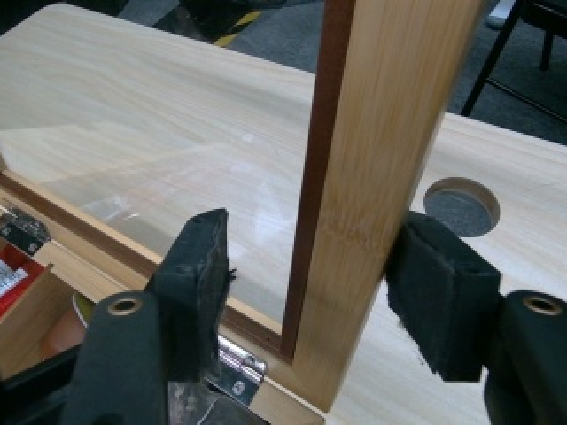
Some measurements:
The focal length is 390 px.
> Find which of pixel column 541, row 206 and pixel column 59, row 379 lies farther from the camera.
pixel column 541, row 206
> Guess how far pixel column 126, row 66 is from the lens.
39.8 centimeters
> Pixel column 316, row 392 vs pixel column 82, row 48: is the first one nearer the camera? (yes/no)
yes
> Pixel column 484, row 323 — depth?
7.1 centimeters
> Pixel column 124, row 215 is how far from the camera?
29.4 centimeters
